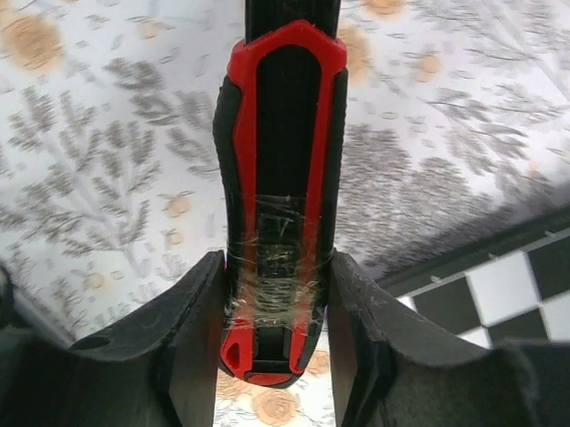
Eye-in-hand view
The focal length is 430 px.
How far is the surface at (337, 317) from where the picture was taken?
116 millimetres from the camera.
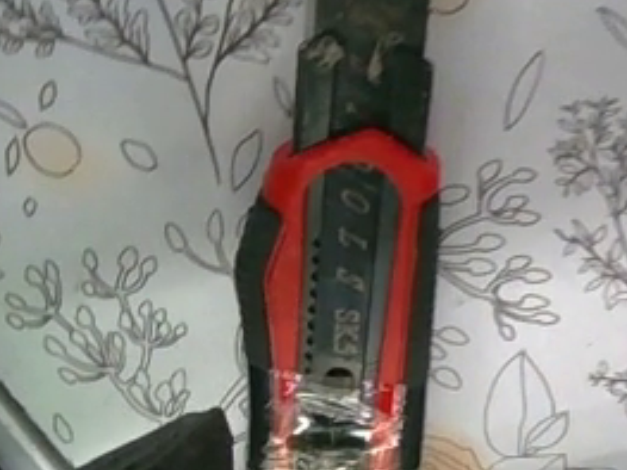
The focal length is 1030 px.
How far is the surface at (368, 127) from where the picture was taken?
157 millimetres from the camera.
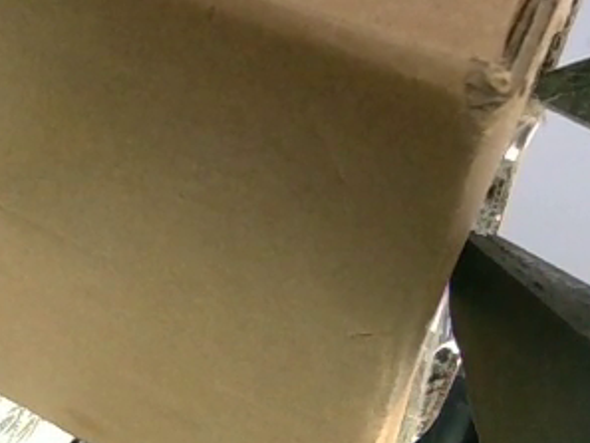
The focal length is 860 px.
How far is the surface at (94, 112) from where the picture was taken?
112 millimetres from the camera.
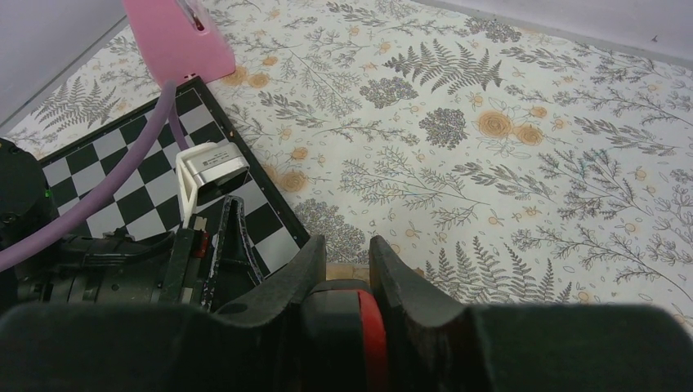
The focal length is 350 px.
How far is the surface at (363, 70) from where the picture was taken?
485 millimetres from the camera.
